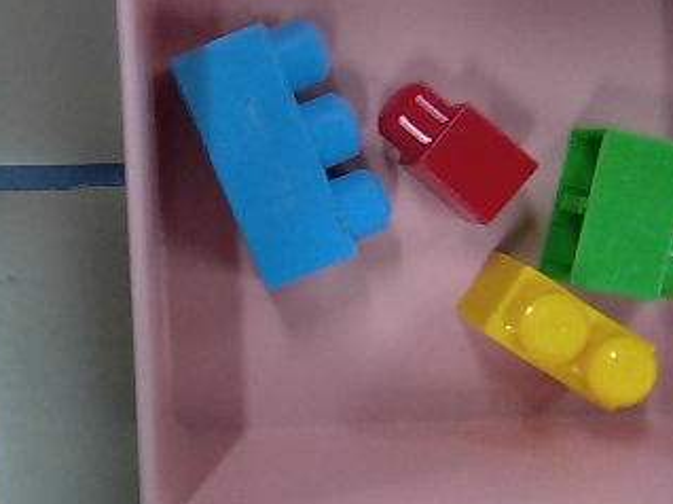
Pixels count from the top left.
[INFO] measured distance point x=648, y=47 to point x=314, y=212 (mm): 156
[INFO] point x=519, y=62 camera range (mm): 403
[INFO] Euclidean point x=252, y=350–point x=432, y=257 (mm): 83
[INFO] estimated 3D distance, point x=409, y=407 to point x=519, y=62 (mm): 150
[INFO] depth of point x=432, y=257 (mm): 414
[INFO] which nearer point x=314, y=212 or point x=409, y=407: point x=314, y=212
